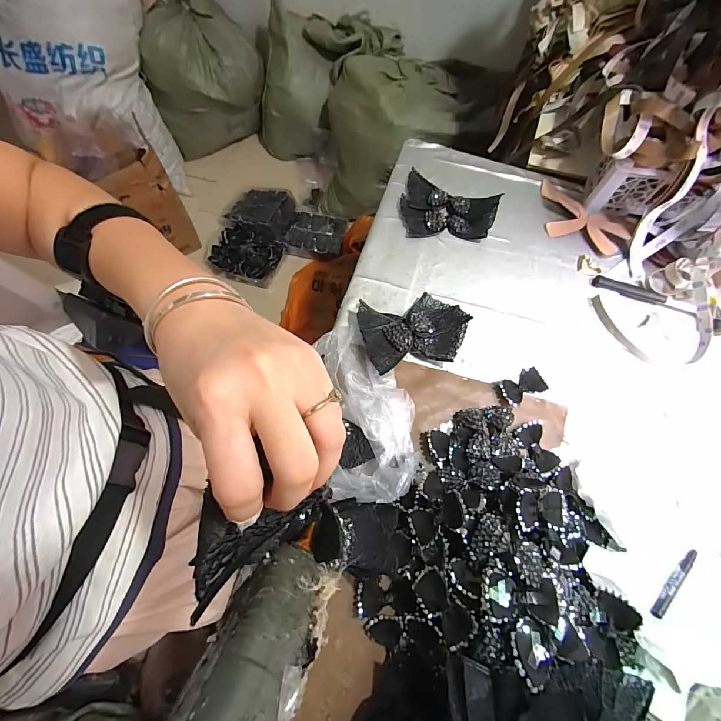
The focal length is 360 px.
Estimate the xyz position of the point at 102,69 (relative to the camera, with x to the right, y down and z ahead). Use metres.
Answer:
(-0.857, -0.967, 1.180)

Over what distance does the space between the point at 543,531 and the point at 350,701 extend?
14.71 inches

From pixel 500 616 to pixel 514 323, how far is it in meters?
0.48

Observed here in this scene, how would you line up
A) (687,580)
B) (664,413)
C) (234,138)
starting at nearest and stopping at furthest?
(687,580) < (664,413) < (234,138)

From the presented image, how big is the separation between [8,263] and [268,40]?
134.9 centimetres

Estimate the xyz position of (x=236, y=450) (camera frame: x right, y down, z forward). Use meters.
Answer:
(-0.052, 0.038, 0.150)

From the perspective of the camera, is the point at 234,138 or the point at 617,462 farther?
the point at 234,138

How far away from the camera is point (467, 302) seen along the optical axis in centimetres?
71.1

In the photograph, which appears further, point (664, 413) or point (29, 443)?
point (664, 413)

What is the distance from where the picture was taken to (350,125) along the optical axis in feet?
4.28

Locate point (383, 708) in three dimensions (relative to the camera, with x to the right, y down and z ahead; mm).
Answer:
(32, 474, 484)

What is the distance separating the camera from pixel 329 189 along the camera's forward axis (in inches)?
60.51

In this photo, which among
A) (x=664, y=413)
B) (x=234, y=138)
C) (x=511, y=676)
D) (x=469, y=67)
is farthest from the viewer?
(x=234, y=138)

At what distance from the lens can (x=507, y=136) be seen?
97.2 cm

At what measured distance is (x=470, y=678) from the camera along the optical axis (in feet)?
1.42

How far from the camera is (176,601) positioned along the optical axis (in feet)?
1.32

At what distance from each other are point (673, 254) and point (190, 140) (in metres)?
1.83

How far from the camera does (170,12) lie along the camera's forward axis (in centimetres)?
131.5

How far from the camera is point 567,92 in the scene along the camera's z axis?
82.5 centimetres

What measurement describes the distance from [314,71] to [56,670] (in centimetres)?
176.3

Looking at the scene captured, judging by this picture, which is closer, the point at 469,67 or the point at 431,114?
the point at 431,114

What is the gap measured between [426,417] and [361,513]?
20.2cm

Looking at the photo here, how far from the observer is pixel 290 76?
54.82 inches
